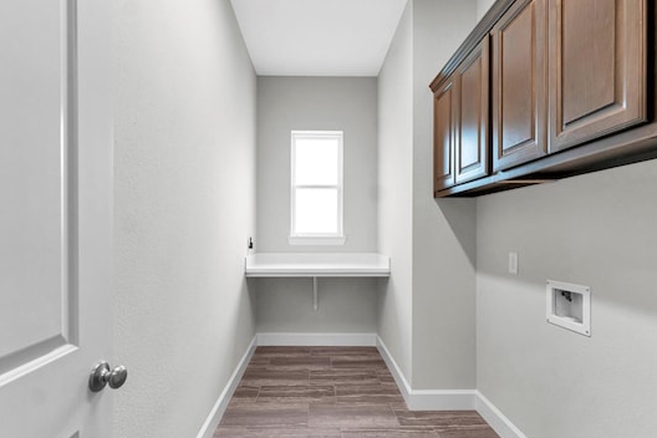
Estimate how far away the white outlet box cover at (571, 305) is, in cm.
178.3
